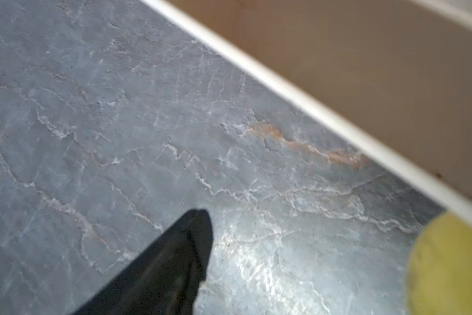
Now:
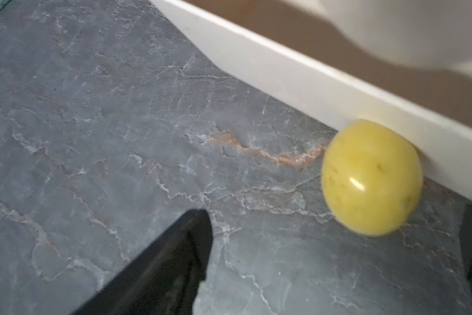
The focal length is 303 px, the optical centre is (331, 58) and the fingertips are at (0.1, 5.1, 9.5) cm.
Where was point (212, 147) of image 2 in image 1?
[252, 139]
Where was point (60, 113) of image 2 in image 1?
[82, 95]
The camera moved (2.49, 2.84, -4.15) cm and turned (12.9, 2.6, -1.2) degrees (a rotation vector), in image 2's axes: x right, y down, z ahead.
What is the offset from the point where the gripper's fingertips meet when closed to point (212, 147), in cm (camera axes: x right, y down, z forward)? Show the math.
Match in image 1: (252, 139)
Lens distortion: small
Corrected for the turn = (252, 139) rotated by (-12.9, -2.6, 1.2) degrees = (226, 218)
Shift in y = 218 - 147 = 71 px
Pixels from centre = 218 - 58 = 160 px
Depth = (focal length * move down - pixels from centre * move ahead) / shift = (303 * 2.84 - 160 * (-4.15)) / 71 = (860.52 - (-664)) / 71 = 1524.52 / 71 = 21.5 cm
Right of the camera ~ -8.4 cm
Down from the camera ~ 5.9 cm
Offset = (right, down, depth) - fingertips = (-8.4, 5.9, 21.5) - (0.1, 5.1, 9.5) = (-8.5, 0.8, 12.0) cm
Would closing now pinch that exact spot? no
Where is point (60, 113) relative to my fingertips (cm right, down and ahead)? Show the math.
Match in image 1: (82, 95)
Lens distortion: small
Corrected for the turn = (82, 95) rotated by (-12.9, -2.6, 1.2) degrees = (42, 165)
Shift in y = 165 - 113 = 52 px
Pixels from centre = 165 - 58 = 107 px
Depth = (focal length * move down - pixels from centre * move ahead) / shift = (303 * 2.84 - 107 * (-4.15)) / 52 = (860.52 - (-444.05)) / 52 = 1304.57 / 52 = 25.1 cm
Right of the camera ~ -22.5 cm
Down from the camera ~ 4.3 cm
Offset = (right, down, depth) - fingertips = (-22.5, 4.3, 25.1) - (0.1, 5.1, 9.5) = (-22.6, -0.8, 15.6) cm
Would closing now pinch that exact spot? no
